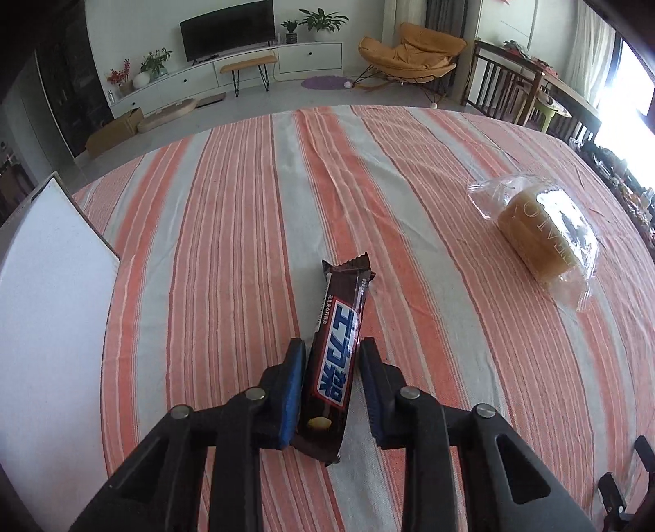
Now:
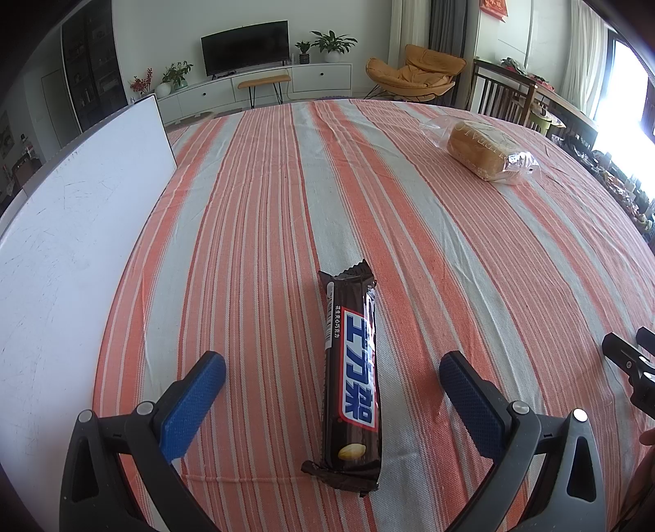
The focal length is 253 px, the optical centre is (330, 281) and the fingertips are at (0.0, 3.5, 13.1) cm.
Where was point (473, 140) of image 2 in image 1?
[540, 228]
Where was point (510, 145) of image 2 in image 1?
[580, 229]
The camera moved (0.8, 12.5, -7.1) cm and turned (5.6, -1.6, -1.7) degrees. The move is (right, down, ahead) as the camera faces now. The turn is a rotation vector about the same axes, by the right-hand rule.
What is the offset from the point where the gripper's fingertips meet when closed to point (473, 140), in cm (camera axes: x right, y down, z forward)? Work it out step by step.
Same point in image 1: (540, 228)
Lens distortion: too large to triangulate
Estimated depth ≈ 19.4 cm
Right of the camera ≈ 14.2 cm
Down from the camera ≈ -14.0 cm
From the fingertips = (right, down, depth) - fingertips = (14.2, -14.0, 19.4) - (0.0, 3.5, 13.1) = (14.2, -17.5, 6.3) cm
Would the fingertips close on that exact spot? no
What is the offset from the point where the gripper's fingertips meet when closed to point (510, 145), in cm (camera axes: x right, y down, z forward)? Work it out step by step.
Same point in image 1: (580, 229)
Lens distortion: too large to triangulate
Estimated depth ≈ 18.5 cm
Right of the camera ≈ 18.8 cm
Down from the camera ≈ -14.2 cm
From the fingertips = (right, down, depth) - fingertips = (18.8, -14.2, 18.5) - (0.0, 3.5, 13.1) = (18.8, -17.7, 5.4) cm
Would the fingertips close on that exact spot? no
